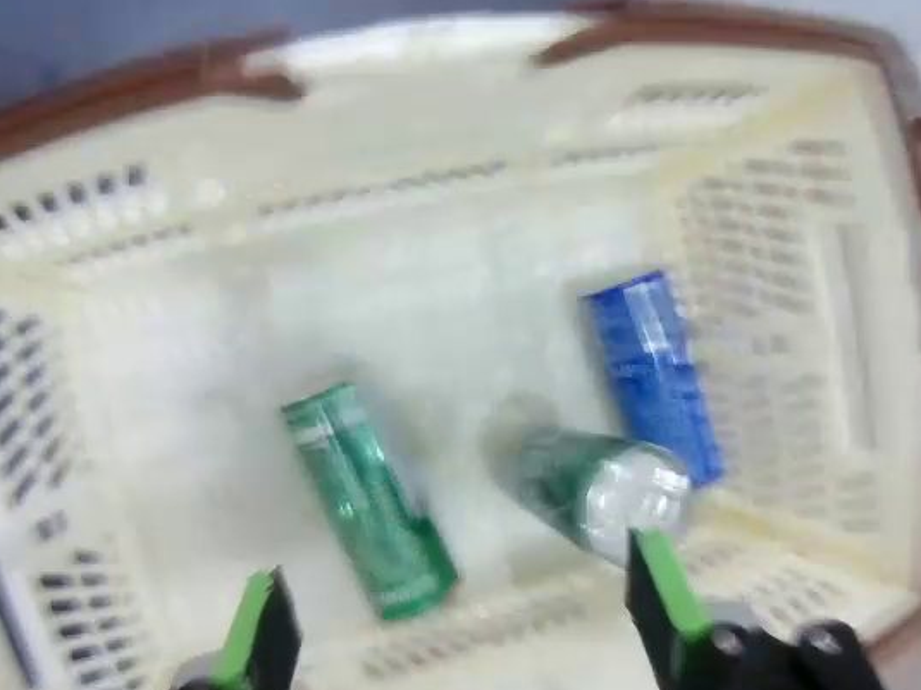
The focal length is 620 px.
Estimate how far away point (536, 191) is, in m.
0.351
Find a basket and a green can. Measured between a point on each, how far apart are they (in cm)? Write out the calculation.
Basket: pixel (95, 305), depth ≈ 30.6 cm
Green can: pixel (367, 501), depth ≈ 30.9 cm
Offset in the image plane ≈ 18.3 cm
Depth offset = 30.9 − 30.6 = 0.3 cm
Total distance = √(offset in the image plane² + depth offset²) = √(18.3² + 0.3²) = 18.3 cm
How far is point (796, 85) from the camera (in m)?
0.209
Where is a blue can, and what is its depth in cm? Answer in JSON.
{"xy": [656, 370], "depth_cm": 32.5}
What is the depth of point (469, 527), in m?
0.357
